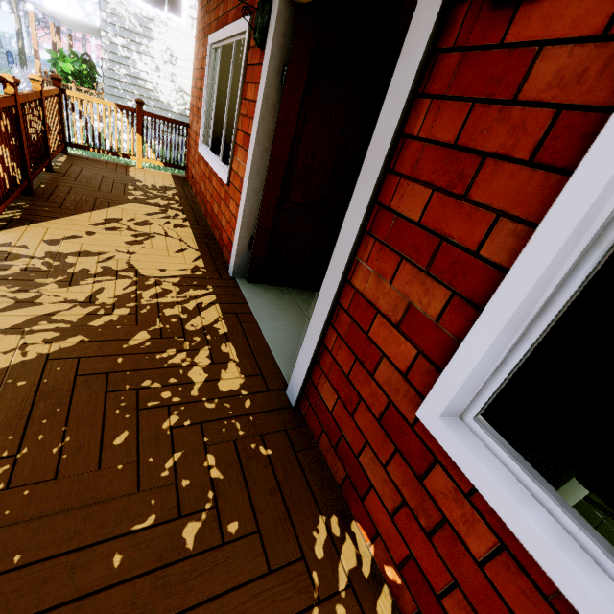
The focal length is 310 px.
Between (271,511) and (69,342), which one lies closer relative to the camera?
(271,511)

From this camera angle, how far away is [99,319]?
203cm

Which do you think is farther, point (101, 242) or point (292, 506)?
point (101, 242)

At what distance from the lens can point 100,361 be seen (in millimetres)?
1752

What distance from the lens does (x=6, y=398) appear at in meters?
1.43

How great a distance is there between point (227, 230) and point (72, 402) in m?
2.23

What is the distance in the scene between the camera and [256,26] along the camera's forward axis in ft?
7.43

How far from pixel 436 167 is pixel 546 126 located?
310mm

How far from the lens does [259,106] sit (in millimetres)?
2352

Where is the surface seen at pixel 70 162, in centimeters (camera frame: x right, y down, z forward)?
(-368, -225, 477)

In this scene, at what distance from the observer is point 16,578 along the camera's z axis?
0.96 m

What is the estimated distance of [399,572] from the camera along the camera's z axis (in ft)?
3.81

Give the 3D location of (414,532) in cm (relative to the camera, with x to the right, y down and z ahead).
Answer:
(39, 81, 110)

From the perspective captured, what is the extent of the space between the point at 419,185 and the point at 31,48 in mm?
90588

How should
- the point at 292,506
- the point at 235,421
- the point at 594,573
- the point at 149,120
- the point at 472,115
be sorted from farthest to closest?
the point at 149,120
the point at 235,421
the point at 292,506
the point at 472,115
the point at 594,573

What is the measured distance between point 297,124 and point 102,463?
2.53m

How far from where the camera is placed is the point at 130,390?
5.39 feet

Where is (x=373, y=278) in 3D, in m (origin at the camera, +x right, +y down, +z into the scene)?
(0.28, -0.12, 1.29)

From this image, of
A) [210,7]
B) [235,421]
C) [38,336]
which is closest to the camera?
[235,421]

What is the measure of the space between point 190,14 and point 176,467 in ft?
48.1

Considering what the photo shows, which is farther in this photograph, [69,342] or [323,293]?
[69,342]

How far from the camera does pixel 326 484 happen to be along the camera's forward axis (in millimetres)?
1498

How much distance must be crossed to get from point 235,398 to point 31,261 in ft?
6.59
